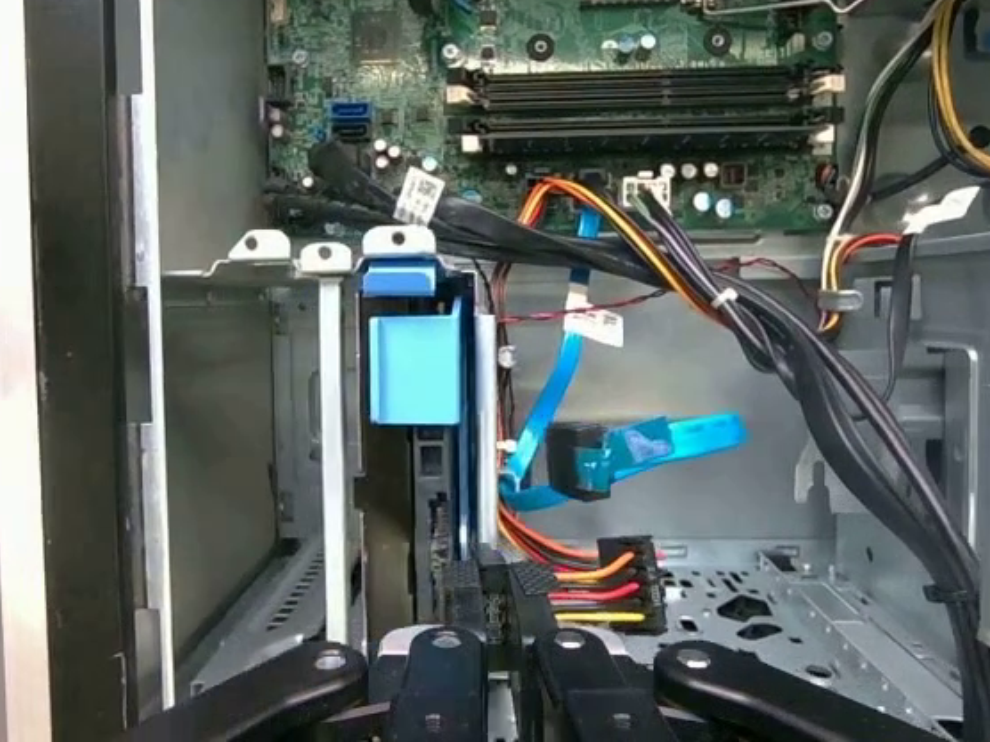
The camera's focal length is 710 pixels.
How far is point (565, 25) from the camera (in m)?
0.30
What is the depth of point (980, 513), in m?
0.16
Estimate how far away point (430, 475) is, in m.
0.18
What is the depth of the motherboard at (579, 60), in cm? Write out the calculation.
Actual size ≈ 24.3 cm
Edge pixels: (267, 60), (837, 60)
Apparent size = 837 - 267 = 570 px
Depth = focal length × actual size / apparent size = 710 × 24.3 / 570 = 30.3 cm
